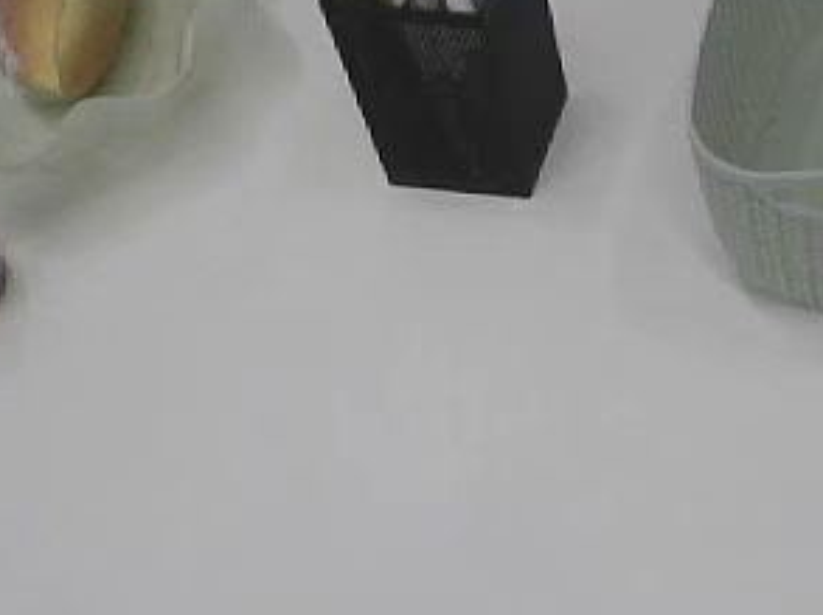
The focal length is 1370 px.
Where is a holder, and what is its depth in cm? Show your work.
Pixel: (462, 91)
Opposite edges: (350, 77), (554, 34)
Apparent span = sqrt((554 - 350)**2 + (77 - 34)**2) = 208 px
True span ~ 9.5 cm
Depth = focal length * true span / apparent span = 1370 * 9.5 / 208 = 62.6 cm
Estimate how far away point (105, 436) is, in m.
0.590
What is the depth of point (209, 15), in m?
0.703
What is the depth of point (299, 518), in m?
0.552
